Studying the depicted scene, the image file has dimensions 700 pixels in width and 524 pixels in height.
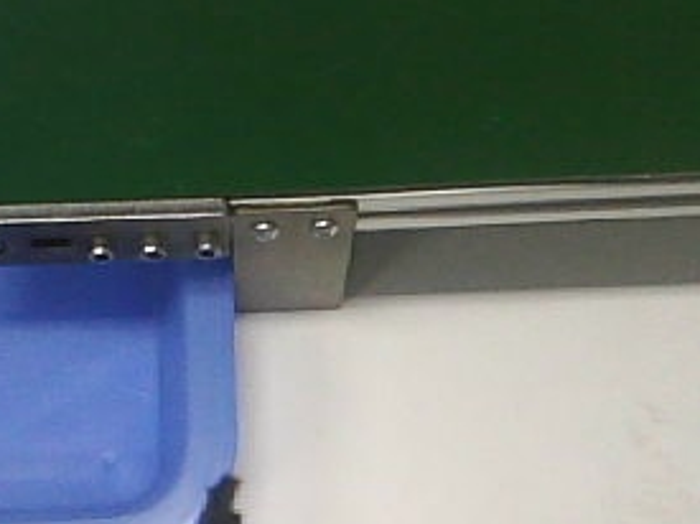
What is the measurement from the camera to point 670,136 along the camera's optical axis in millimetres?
340

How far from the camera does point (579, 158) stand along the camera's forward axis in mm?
336

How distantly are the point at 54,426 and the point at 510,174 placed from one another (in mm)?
148

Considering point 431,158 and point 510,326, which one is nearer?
point 431,158

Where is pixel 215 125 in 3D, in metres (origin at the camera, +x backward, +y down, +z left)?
(-0.333, -0.036, 0.036)

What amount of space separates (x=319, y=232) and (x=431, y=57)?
0.057 meters

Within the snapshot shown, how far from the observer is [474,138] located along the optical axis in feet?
1.105

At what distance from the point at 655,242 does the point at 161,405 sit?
0.152 meters

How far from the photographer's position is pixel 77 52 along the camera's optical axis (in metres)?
0.341

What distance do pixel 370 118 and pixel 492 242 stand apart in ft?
0.194

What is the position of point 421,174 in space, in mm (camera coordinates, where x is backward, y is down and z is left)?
(-331, -23, -18)

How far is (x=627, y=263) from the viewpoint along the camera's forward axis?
38.7cm

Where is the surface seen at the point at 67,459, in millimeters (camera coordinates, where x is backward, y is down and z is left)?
(-355, 57, 82)

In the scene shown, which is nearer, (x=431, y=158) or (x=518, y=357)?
(x=431, y=158)

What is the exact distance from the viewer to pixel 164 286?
14.36 inches

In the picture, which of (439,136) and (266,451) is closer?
(439,136)

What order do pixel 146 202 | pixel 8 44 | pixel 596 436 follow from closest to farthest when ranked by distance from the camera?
pixel 146 202 < pixel 8 44 < pixel 596 436

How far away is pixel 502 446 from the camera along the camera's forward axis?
14.43 inches

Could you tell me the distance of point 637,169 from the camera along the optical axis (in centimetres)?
33.6

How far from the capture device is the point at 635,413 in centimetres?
37.3

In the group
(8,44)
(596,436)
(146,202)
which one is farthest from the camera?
(596,436)

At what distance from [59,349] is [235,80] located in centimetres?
9.8

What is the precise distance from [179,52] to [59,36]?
0.034m
